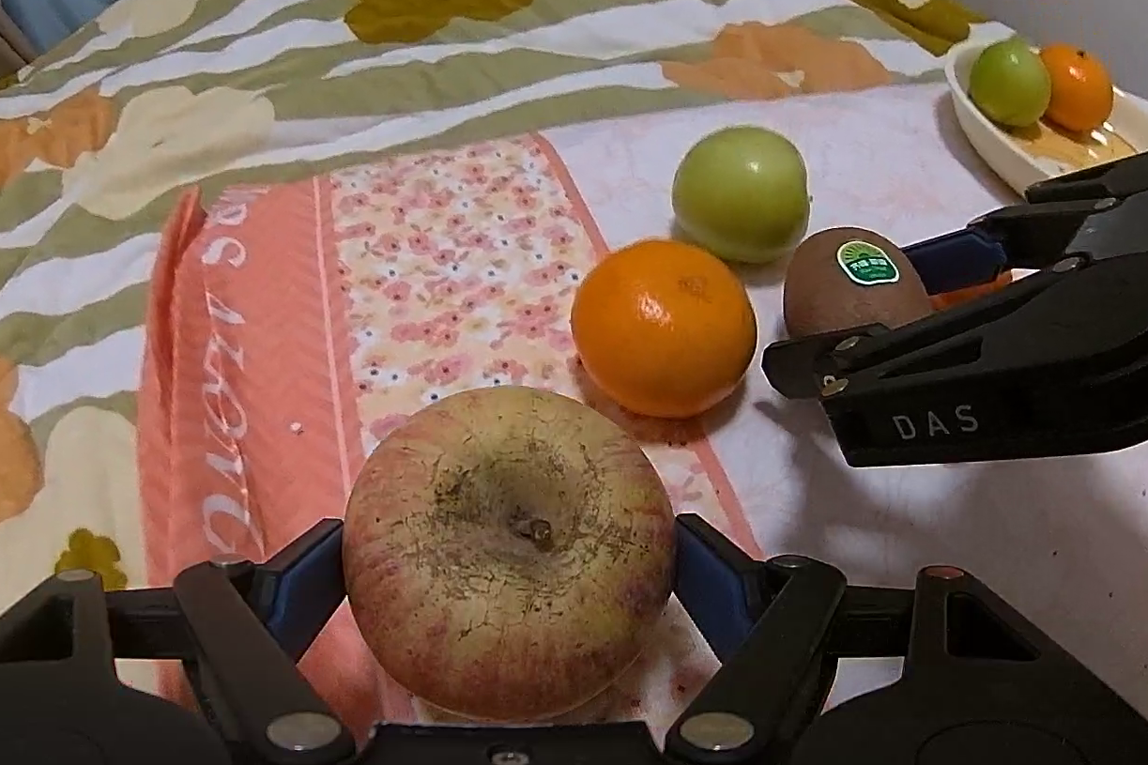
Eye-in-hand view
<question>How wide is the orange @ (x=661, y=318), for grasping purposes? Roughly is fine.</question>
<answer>6 cm</answer>
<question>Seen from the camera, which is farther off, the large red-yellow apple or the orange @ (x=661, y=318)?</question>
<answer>the orange</answer>
